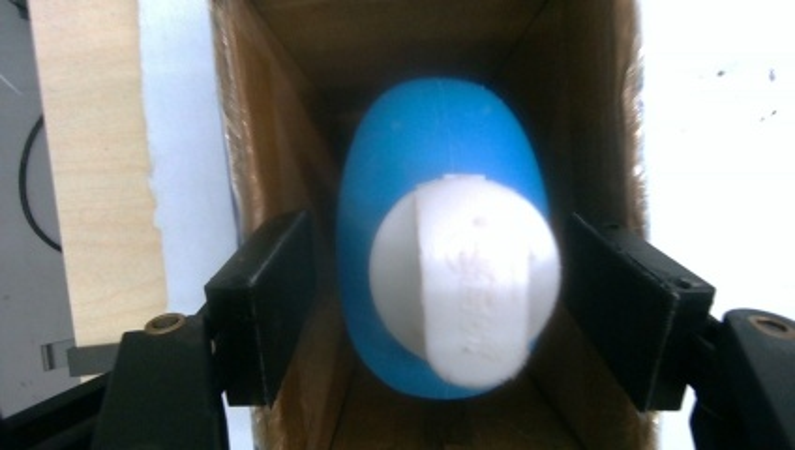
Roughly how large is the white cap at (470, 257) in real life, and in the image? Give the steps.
Real size ≈ 3.0 cm
Endpoints: (421, 357), (505, 188)
Size in pixels = √((505 − 421)² + (357 − 188)²) = 189 px
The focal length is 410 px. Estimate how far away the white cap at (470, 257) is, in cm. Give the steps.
Depth = focal length × real size / size in pixels = 410 × 3.0 / 189 = 6.5 cm
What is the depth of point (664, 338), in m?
0.065
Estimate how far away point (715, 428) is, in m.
0.060
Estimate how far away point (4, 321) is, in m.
0.995
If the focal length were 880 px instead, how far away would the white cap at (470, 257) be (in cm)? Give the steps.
Depth = focal length × real size / size in pixels = 880 × 3.0 / 189 = 14.0 cm
